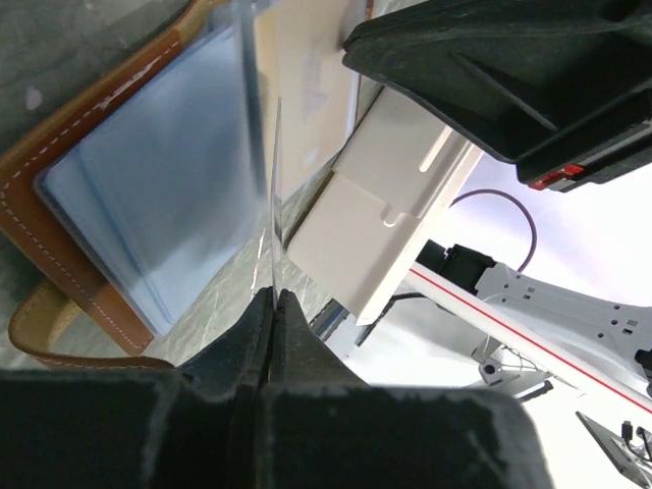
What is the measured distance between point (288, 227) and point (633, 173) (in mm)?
679

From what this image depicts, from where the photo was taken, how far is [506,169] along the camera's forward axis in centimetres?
81.6

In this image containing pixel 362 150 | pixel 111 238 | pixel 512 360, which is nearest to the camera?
pixel 111 238

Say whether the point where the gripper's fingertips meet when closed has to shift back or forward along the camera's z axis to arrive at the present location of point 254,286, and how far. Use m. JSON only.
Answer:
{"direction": "forward", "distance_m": 0.114}

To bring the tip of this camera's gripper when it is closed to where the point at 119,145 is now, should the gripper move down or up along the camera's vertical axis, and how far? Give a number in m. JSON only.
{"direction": "up", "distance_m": 0.041}

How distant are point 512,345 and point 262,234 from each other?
319 millimetres

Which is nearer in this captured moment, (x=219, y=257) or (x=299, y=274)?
(x=219, y=257)

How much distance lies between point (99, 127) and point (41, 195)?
0.060 ft

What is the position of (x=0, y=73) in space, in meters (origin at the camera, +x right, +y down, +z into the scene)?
(-0.062, -0.033, 0.080)

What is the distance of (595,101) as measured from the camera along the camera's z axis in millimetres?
149

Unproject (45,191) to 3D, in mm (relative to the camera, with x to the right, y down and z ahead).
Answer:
(-57, -11, 86)

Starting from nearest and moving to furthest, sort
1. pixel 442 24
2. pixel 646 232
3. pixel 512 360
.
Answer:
1. pixel 442 24
2. pixel 646 232
3. pixel 512 360

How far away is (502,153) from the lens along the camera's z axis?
176 millimetres

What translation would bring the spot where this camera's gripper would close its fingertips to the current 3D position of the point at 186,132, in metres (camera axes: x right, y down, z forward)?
(-0.021, -0.048, -0.032)

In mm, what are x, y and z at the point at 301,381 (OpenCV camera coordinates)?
(-4, 24, 75)

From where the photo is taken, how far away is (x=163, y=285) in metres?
0.14

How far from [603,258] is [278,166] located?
0.81 meters

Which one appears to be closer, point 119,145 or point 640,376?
point 119,145

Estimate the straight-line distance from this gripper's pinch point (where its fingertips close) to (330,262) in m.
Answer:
0.12

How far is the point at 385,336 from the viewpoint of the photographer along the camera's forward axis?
1.30 meters

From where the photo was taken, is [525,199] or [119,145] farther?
[525,199]

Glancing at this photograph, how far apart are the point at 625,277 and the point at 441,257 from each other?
1.312 feet

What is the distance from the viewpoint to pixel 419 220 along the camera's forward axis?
9.57 inches

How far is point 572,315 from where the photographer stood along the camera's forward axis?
0.49 m

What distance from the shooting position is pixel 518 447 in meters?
0.03

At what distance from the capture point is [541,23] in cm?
13.3

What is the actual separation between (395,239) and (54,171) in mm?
188
